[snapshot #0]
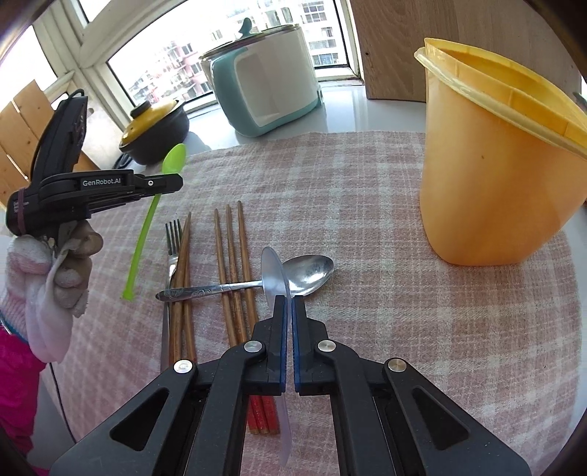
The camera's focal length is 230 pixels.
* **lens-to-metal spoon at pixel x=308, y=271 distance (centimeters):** 16
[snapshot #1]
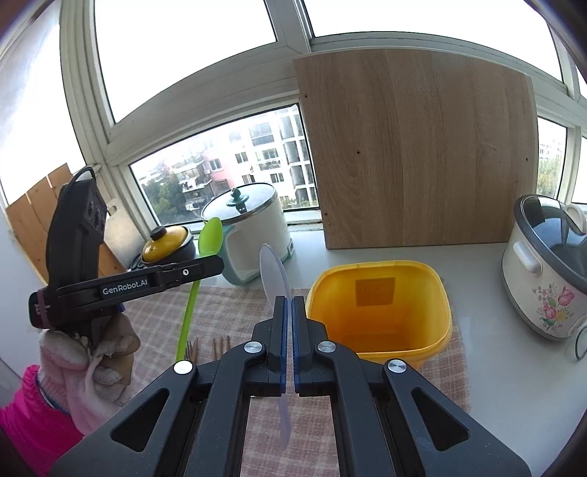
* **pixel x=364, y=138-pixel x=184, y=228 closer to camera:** pixel x=364, y=138
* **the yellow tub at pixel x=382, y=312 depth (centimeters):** 28
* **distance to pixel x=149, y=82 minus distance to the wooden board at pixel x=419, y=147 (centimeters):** 8
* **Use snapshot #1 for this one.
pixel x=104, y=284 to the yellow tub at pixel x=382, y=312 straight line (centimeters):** 30
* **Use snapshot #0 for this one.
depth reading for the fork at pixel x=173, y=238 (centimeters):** 23
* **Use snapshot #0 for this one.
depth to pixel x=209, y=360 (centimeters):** 16
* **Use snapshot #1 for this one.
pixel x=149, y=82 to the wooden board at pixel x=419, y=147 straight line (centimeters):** 69
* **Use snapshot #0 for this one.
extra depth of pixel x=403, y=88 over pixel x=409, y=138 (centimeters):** 4
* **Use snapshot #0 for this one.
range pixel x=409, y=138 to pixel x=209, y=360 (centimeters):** 32
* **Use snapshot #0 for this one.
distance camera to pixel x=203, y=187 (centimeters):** 28
